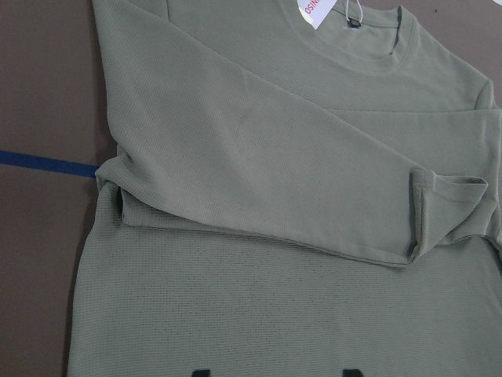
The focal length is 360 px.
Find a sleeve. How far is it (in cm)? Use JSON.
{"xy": [222, 149], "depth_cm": 34.4}
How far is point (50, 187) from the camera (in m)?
0.278
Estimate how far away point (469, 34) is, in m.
0.557
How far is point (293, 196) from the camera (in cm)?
35.9
